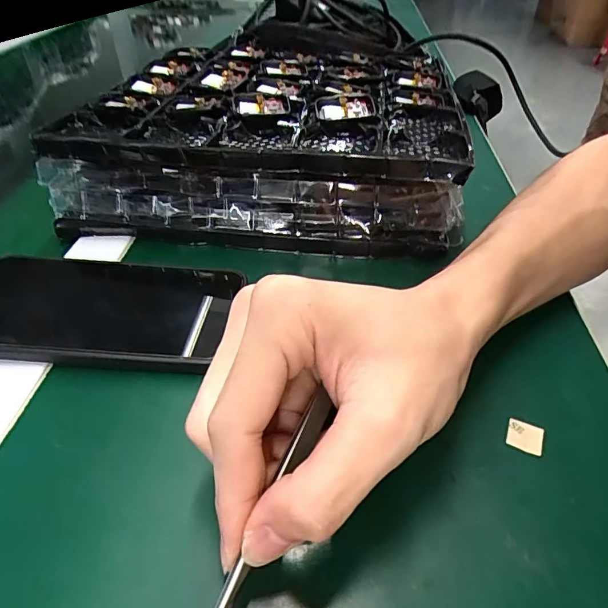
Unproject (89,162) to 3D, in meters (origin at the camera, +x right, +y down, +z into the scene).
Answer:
(-0.143, -0.094, 0.300)

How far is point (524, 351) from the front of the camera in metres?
0.259

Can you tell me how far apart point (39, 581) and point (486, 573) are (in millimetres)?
168

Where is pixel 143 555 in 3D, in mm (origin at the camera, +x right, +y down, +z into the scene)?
(-63, 99, 177)

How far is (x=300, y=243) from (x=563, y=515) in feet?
0.698

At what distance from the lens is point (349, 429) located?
0.485 ft

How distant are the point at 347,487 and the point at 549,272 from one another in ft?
0.569

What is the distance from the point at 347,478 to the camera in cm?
14.1

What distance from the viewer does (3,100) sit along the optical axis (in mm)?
895

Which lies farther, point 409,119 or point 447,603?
point 409,119

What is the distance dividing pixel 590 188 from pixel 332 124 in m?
0.171

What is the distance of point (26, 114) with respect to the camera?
101.5cm

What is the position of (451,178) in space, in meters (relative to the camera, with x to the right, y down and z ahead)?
(0.084, -0.072, 0.256)

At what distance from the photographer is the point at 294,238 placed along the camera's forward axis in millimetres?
312

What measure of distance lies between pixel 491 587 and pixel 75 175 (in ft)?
1.083

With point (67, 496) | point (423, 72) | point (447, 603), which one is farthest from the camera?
point (423, 72)

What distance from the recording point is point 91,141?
0.939 feet

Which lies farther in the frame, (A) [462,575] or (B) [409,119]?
(B) [409,119]

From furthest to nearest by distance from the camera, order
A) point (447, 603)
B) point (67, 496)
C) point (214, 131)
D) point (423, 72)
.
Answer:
point (423, 72) → point (214, 131) → point (67, 496) → point (447, 603)

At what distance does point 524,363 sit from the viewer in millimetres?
253

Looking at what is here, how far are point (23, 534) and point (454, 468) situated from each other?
0.181 meters

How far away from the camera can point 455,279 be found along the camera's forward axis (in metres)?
0.209

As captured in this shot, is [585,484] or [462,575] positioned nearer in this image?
[462,575]
